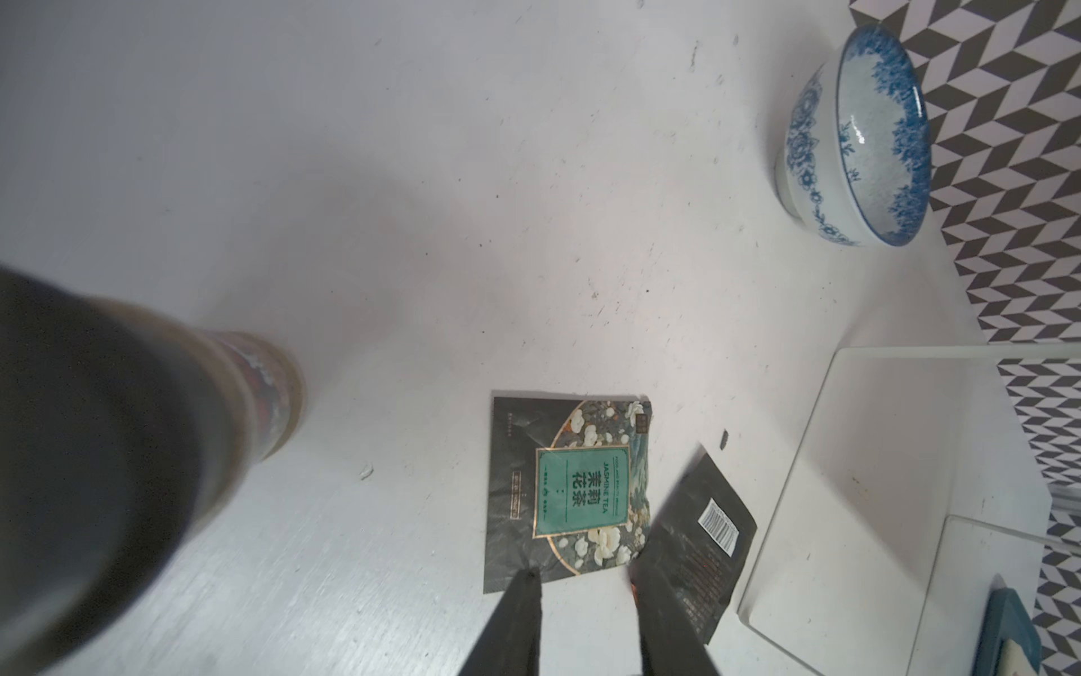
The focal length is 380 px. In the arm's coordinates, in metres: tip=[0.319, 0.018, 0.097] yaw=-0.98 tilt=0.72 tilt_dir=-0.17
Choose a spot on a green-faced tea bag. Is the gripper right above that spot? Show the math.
Green-faced tea bag: pixel (585, 487)
Going straight down, the gripper lands at: (468, 486)
Gap right in the image: about 0.059 m
Gap up in the image: about -0.007 m
Image right, in the arm's axes = (cos(yaw), sin(yaw)) = (cos(-0.98), sin(-0.98)) = (0.557, -0.830)
Image up, in the arm's axes = (-sin(yaw), cos(yaw)) = (0.830, 0.557)
Move = gap right * image right + gap up * image up = 0.059 * (0.557, -0.830) + (-0.007) * (0.830, 0.557) = (0.027, -0.053) m
New position = tip + move = (0.319, 0.018) + (0.027, -0.053) = (0.346, -0.035) m
Length of the move = sqrt(0.027^2 + (-0.053)^2) = 0.059 m
Lined up (within 0.02 m)? 0.059 >= 0.02, so no
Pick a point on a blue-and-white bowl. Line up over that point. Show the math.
Blue-and-white bowl: pixel (854, 135)
Going straight down, the gripper lands at: (468, 486)
Gap right in the image: about 0.246 m
Gap up in the image: about 0.196 m
Image right, in the arm's axes = (cos(yaw), sin(yaw)) = (cos(-0.98), sin(-0.98)) = (0.557, -0.830)
Image up, in the arm's axes = (-sin(yaw), cos(yaw)) = (0.830, 0.557)
Move = gap right * image right + gap up * image up = 0.246 * (0.557, -0.830) + 0.196 * (0.830, 0.557) = (0.300, -0.095) m
New position = tip + move = (0.319, 0.018) + (0.300, -0.095) = (0.619, -0.077) m
Length of the move = sqrt(0.300^2 + (-0.095)^2) = 0.315 m
Lined up already (within 0.02 m)? 0.315 >= 0.02, so no
